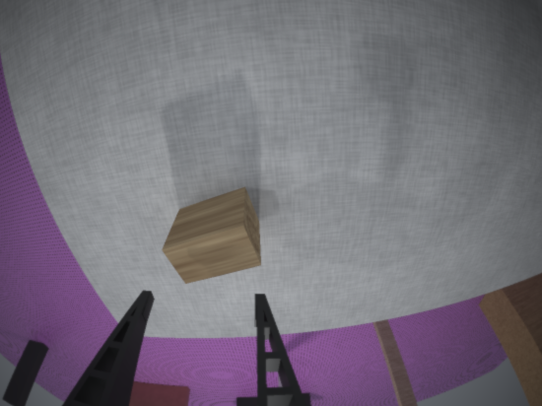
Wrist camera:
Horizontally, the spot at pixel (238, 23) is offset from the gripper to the right.
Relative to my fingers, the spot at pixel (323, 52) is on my right.
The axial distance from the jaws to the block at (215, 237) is 40 mm.
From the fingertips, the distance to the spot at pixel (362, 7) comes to 203 mm.
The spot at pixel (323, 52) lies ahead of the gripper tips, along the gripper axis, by 93 mm.
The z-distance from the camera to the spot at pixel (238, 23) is 126 mm.
